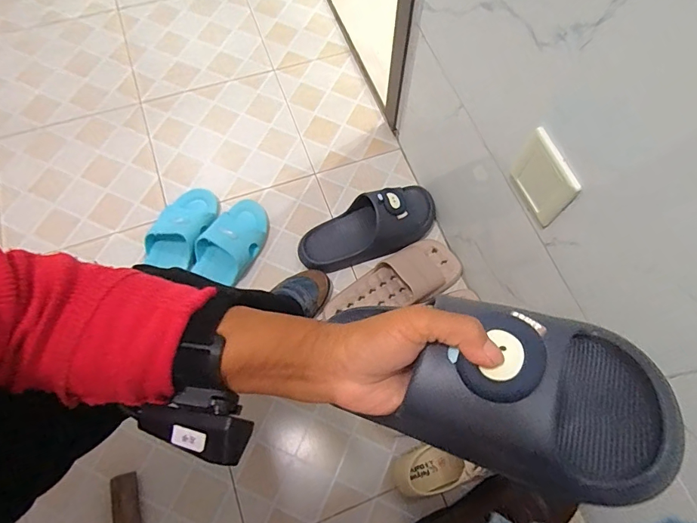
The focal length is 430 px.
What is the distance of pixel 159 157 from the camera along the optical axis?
0.97 metres

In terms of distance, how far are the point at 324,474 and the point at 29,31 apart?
1339mm

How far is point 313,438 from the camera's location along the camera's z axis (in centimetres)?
73.4

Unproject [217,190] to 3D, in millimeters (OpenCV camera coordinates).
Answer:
(-273, -150, 920)

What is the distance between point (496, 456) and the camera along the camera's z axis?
0.863 ft

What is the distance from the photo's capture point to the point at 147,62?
1.09 metres

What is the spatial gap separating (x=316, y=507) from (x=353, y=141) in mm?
718

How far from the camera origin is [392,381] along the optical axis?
0.27 metres

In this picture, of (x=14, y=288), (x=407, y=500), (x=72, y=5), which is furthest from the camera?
(x=72, y=5)

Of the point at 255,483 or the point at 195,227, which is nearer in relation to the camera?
the point at 255,483

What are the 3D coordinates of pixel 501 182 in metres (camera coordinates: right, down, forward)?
(0.295, -0.151, 0.807)

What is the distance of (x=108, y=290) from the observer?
0.29 meters

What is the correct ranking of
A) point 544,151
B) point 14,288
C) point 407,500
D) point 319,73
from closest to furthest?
point 14,288
point 544,151
point 407,500
point 319,73

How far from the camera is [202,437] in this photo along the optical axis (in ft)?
0.92

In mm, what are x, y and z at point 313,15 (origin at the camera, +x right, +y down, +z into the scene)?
(-87, -634, 1116)

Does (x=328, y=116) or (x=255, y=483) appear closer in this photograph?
(x=255, y=483)

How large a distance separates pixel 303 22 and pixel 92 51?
0.54m

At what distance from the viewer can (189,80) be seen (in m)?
1.05

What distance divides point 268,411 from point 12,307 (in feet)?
1.74

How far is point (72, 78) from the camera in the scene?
107.9 centimetres

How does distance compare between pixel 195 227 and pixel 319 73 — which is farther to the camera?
pixel 319 73

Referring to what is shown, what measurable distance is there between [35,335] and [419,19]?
2.233 feet

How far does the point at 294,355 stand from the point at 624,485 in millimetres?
199
